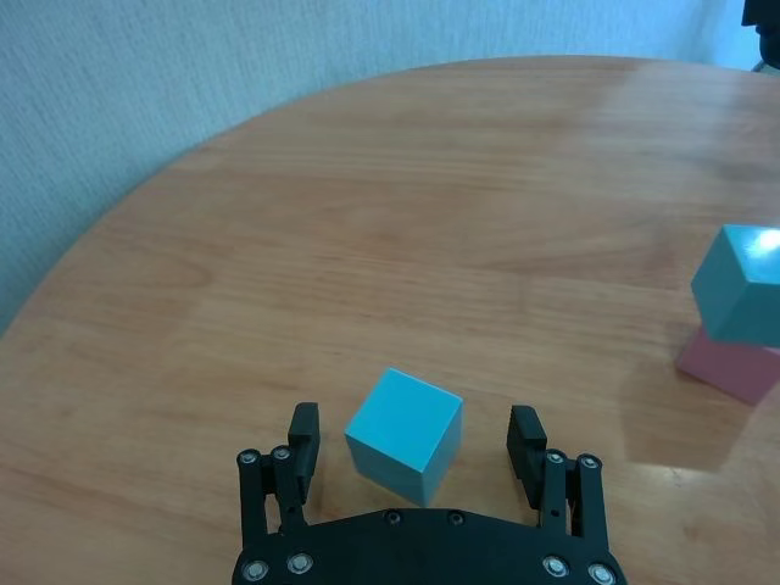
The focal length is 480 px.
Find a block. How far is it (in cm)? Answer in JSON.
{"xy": [405, 434], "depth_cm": 15.6}
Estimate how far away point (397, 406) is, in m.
0.164
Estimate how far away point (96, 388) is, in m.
0.220
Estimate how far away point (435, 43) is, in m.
0.540
